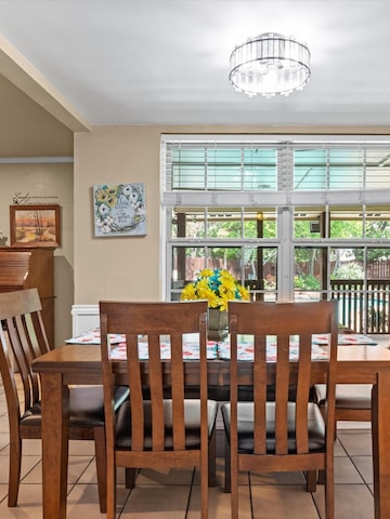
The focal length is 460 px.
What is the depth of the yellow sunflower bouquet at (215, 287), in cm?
248.8
